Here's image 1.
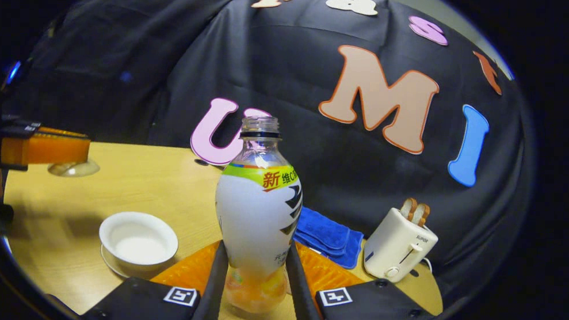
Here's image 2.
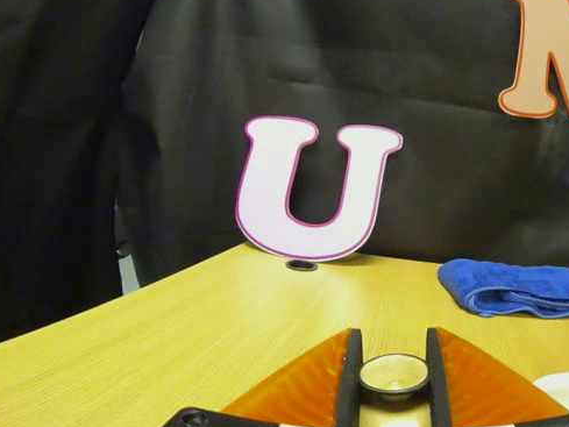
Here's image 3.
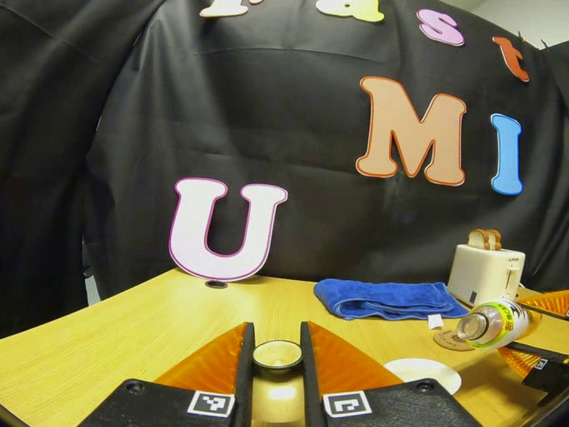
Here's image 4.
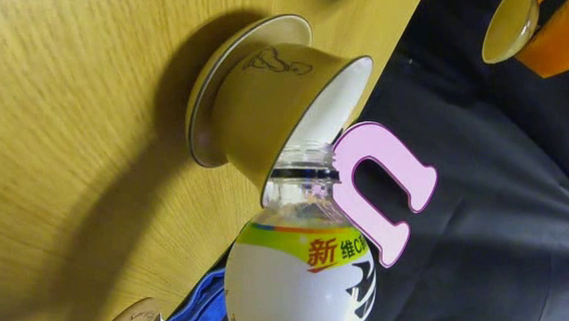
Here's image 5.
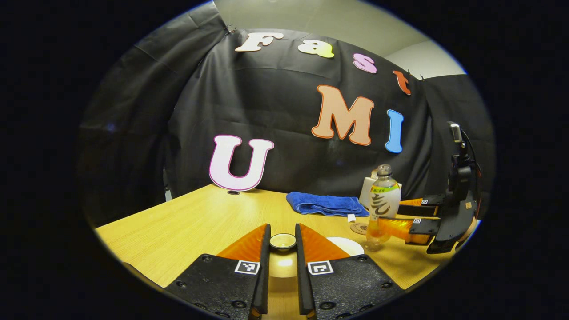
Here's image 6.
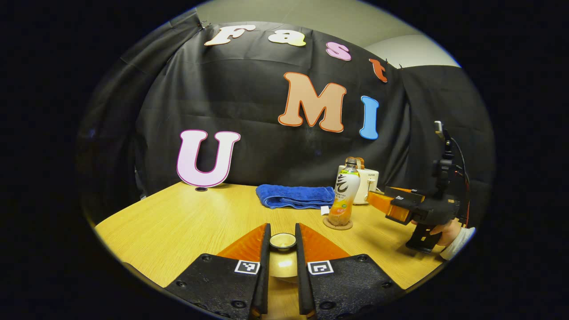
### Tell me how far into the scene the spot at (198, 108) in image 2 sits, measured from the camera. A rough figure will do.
approx. 76 centimetres

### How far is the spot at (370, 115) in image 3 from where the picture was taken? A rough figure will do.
approx. 68 centimetres

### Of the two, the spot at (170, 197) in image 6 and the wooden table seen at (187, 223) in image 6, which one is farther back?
the spot at (170, 197) in image 6

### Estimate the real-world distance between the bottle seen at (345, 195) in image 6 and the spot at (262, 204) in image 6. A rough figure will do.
approx. 29 centimetres

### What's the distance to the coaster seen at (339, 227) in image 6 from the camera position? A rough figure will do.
approx. 35 centimetres

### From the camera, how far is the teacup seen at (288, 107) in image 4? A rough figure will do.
approx. 9 centimetres

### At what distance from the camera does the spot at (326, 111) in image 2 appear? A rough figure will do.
approx. 76 centimetres

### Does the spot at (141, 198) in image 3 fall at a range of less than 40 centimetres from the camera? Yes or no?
no

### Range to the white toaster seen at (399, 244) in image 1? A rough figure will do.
approx. 33 centimetres

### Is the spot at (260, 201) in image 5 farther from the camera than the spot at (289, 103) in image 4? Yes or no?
yes

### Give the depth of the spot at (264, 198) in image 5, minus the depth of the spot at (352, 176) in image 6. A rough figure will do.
27 centimetres

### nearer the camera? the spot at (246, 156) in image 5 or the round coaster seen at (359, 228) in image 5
the round coaster seen at (359, 228) in image 5

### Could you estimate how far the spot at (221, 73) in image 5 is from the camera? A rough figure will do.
approx. 68 centimetres

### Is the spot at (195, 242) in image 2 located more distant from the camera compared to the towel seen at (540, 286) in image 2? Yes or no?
yes

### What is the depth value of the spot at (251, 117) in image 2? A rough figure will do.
approx. 80 centimetres

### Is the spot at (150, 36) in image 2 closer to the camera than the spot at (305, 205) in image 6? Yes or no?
no

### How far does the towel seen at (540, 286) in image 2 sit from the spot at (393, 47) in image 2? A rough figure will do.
approx. 60 centimetres

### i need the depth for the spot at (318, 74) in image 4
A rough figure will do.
approx. 9 centimetres

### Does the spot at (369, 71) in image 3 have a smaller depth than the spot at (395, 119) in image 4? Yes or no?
yes

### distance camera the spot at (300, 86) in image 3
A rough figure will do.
approx. 72 centimetres

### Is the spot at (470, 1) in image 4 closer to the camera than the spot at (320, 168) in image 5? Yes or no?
yes

